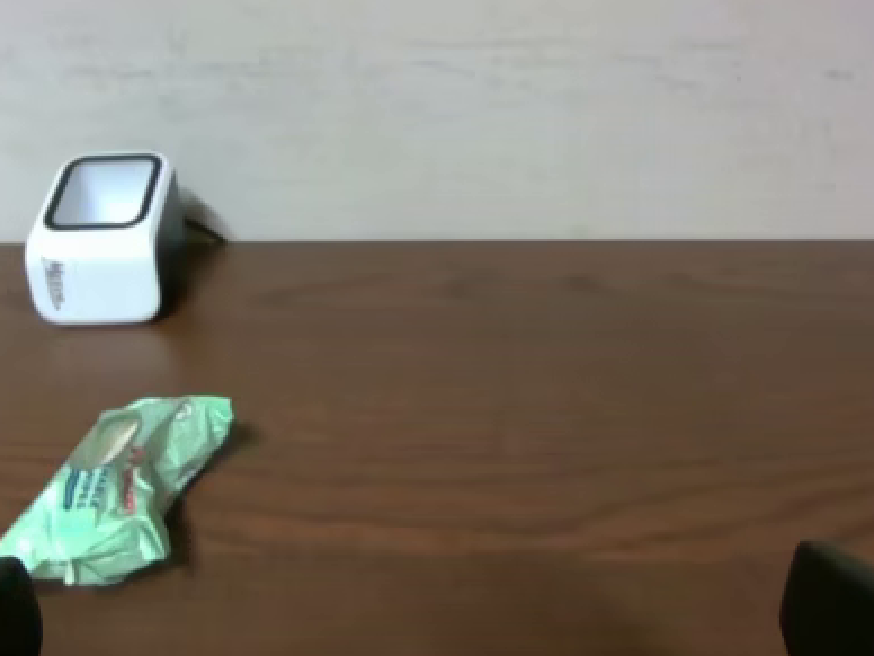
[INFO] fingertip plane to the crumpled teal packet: 18.0 centimetres
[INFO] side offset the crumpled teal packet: 11.8 centimetres to the left
